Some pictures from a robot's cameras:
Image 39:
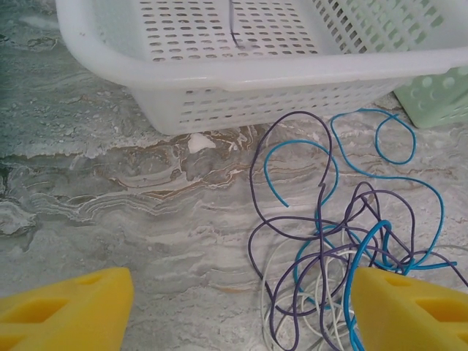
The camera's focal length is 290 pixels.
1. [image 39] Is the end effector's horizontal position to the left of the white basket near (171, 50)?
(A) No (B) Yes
A
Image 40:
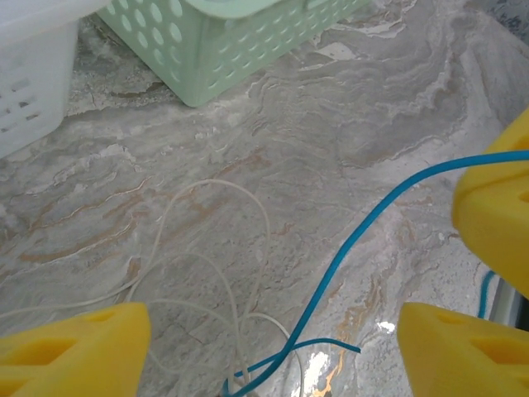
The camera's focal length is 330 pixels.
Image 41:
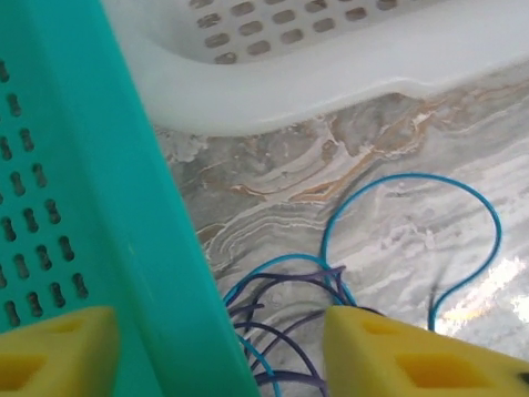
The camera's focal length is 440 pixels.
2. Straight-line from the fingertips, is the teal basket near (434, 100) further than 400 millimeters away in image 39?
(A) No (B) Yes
A
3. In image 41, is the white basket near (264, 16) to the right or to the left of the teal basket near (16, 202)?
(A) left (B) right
B
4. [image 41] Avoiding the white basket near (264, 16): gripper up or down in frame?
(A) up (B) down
B
